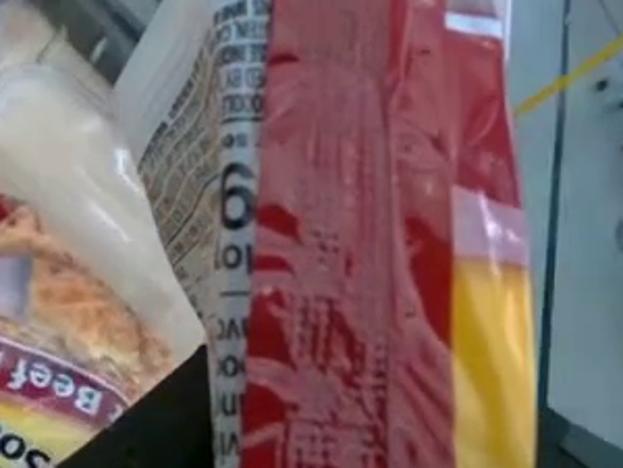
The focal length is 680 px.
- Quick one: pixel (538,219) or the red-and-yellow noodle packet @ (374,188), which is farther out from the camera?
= pixel (538,219)
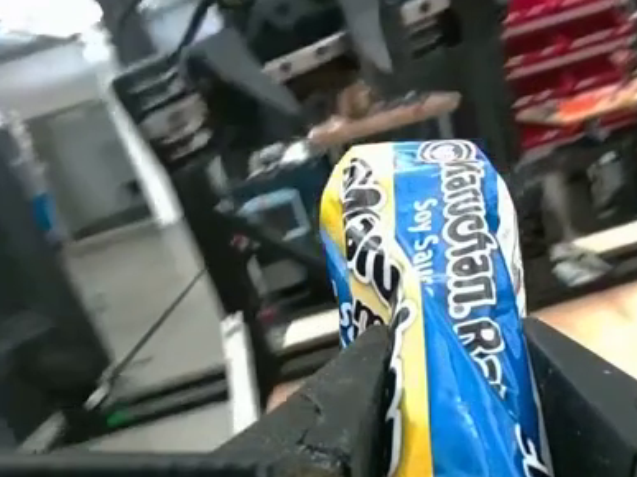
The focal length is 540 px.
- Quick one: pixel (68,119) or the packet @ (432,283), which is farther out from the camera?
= pixel (68,119)
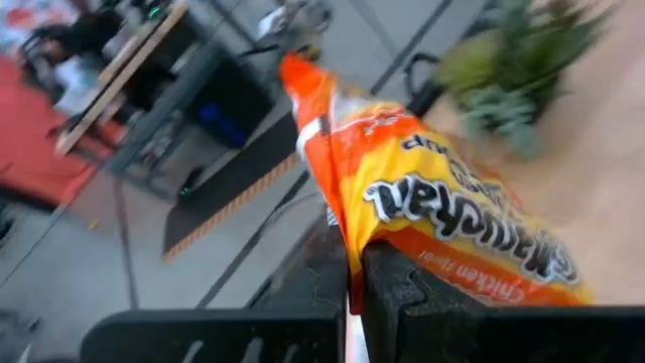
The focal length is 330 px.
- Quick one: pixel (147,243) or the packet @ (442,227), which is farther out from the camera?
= pixel (147,243)
